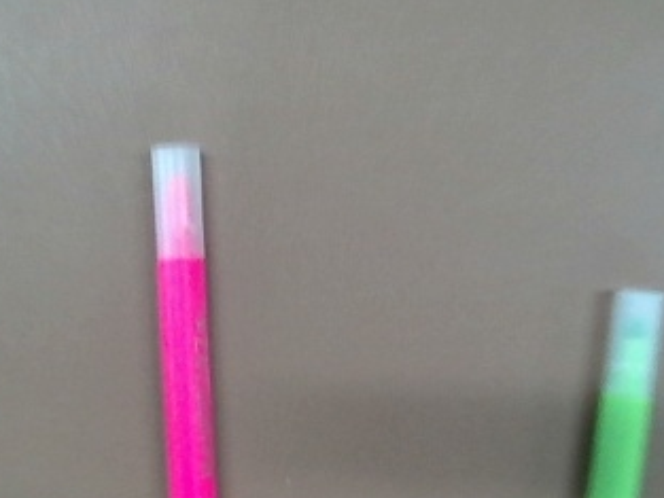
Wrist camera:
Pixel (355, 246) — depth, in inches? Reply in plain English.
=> Relative to the camera, pixel (355, 246) sits at a depth of 10.7 inches.
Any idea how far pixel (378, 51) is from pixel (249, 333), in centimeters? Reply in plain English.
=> Measured in 3D, the distance from pixel (378, 51) to pixel (249, 333) is 9.9 centimeters.
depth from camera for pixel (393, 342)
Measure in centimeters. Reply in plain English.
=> Relative to the camera, pixel (393, 342) sits at a depth of 27.5 centimeters.
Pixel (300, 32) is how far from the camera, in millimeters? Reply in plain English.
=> Along the camera's viewing axis, pixel (300, 32) is 270 millimeters out.
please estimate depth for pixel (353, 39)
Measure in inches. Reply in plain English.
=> Pixel (353, 39) sits 10.7 inches from the camera.
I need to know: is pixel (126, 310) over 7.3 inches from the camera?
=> yes
